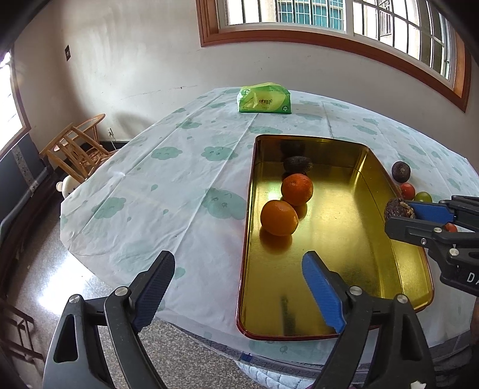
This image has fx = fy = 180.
Judging by the image, how wide do you think the orange seen at (278, 217) is (m)? Just the number.
0.038
What distance separates the dark wrinkled fruit seen at (396, 207) from the orange seen at (278, 217) (m)? Just the number.
0.112
Let me know the depth of the orange seen at (278, 217). Report lengths in m. Just the number.
0.174
